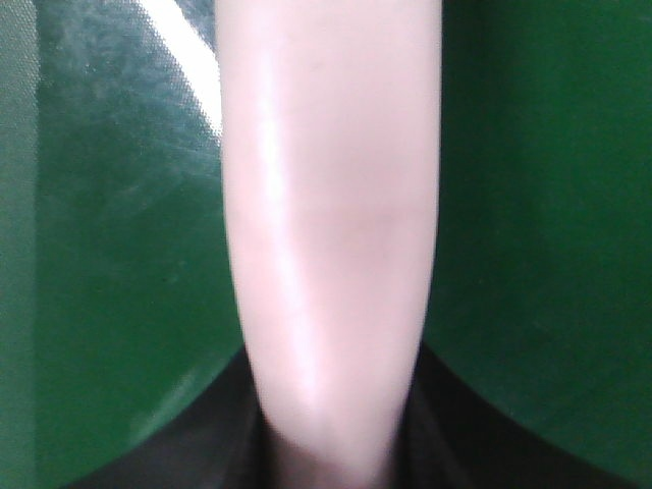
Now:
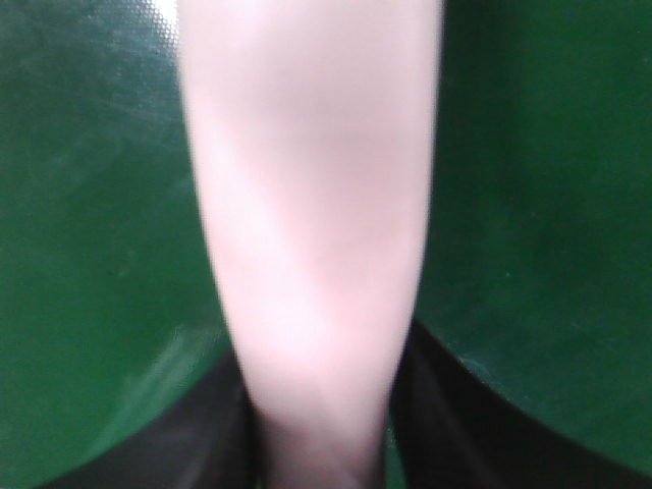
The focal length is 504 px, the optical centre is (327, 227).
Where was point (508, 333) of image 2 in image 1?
[483, 331]
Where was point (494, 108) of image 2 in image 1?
[464, 151]
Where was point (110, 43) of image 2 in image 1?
[179, 102]
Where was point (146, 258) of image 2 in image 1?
[193, 267]
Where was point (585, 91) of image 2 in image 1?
[531, 139]
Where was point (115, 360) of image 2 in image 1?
[161, 355]
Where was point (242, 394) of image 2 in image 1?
on the gripper
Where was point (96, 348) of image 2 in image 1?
[146, 345]
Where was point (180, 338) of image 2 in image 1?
[216, 335]
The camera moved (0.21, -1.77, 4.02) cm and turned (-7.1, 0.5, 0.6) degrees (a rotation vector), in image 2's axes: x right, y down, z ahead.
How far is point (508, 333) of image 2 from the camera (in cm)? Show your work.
Match in image 1: (483, 331)
Lens distortion: small
Corrected for the turn = (483, 331) rotated by (7.1, -0.5, -0.6) degrees = (476, 265)
Shift in y = 265 − 333 = -68 px
Pixels from centre = 265 − 227 = 38 px
Depth = (focal length × move down − pixels from centre × move ahead) ÷ shift = (504 × (-1.77) − 38 × 4.02) ÷ (-68) = (-892.08 − 152.76) ÷ (-68) = -1044.84 ÷ (-68) = 15.4 cm
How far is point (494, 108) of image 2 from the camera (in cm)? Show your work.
Match in image 1: (464, 151)
Lens distortion: small
Corrected for the turn = (464, 151) rotated by (7.1, -0.5, -0.6) degrees = (462, 84)
Shift in x = 462 − 494 = -32 px
Pixels from centre = 462 − 327 = 135 px
Depth = (focal length × move right − pixels from centre × move ahead) ÷ shift = (504 × 0.21 − 135 × 4.02) ÷ (-32) = (105.84 − 542.7) ÷ (-32) = -436.86 ÷ (-32) = 13.7 cm
